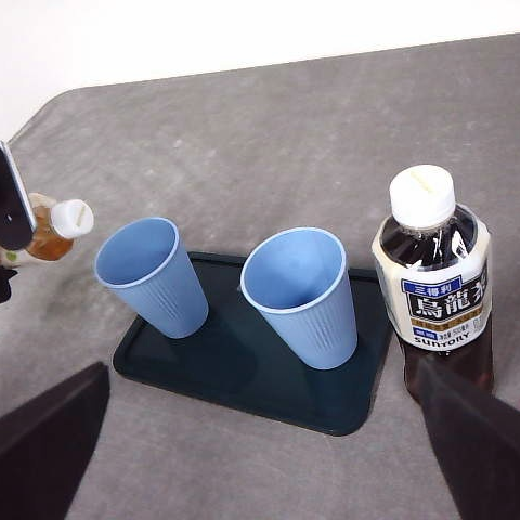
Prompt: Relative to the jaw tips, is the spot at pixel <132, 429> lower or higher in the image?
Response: lower

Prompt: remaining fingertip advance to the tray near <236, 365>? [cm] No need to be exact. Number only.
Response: 28

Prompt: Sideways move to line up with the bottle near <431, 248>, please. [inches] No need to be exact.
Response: right by 3

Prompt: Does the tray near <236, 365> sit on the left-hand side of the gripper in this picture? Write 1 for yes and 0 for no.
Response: 1

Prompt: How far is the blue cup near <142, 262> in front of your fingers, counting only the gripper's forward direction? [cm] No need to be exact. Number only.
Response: 34

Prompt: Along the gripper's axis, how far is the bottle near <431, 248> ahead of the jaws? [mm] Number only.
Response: 130

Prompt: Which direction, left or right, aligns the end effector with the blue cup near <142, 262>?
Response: left

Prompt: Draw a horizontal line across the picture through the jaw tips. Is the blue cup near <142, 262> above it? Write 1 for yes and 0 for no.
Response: 1

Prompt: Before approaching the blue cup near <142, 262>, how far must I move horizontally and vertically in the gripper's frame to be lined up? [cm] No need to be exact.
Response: left by 12 and down by 10

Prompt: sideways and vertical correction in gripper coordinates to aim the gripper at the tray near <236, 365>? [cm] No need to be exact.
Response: left by 2 and down by 18

